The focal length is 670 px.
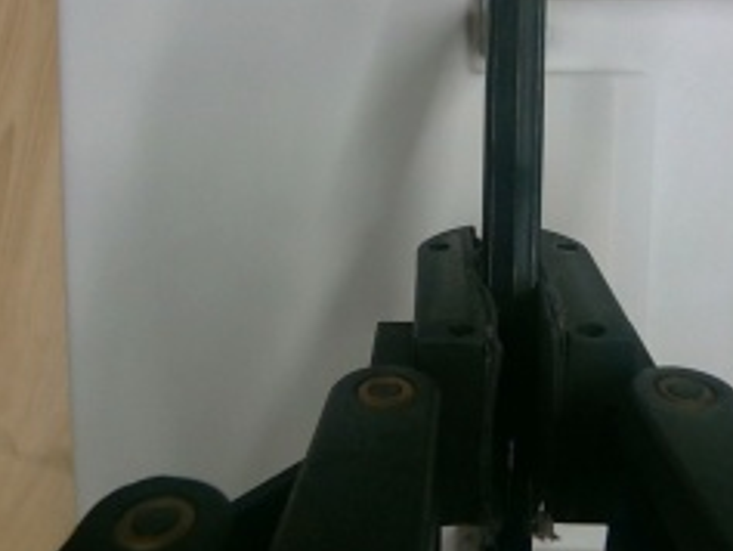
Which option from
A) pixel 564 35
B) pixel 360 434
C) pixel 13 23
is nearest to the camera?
pixel 360 434

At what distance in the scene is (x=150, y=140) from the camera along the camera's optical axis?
144 mm

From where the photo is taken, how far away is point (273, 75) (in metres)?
0.14

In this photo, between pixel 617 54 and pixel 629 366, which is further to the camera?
pixel 617 54

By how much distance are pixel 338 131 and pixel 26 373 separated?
0.944ft

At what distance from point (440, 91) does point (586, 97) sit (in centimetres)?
3.1

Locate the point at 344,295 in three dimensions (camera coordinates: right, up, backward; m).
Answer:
(-0.004, -0.004, -0.148)

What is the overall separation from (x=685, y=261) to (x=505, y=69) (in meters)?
0.09

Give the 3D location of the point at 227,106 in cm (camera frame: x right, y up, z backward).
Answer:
(-2.8, 3.5, -14.2)

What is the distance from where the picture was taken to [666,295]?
5.90 inches

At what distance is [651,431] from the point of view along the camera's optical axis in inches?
2.56

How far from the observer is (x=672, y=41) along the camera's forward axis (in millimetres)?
135

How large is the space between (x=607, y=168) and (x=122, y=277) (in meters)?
0.11

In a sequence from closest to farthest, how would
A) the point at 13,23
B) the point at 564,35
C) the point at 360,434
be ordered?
the point at 360,434
the point at 564,35
the point at 13,23

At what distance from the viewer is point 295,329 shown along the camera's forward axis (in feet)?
0.49

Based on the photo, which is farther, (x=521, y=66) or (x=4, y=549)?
(x=4, y=549)

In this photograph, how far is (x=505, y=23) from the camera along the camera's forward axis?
7.9cm

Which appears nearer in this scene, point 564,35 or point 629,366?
point 629,366

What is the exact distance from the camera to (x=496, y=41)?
0.261 ft

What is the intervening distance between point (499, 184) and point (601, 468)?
0.04 meters

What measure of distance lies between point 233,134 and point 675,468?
0.364 ft

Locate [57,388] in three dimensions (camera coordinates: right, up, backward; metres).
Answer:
(-0.157, -0.058, -0.360)

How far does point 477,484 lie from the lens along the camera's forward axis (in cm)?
7.6
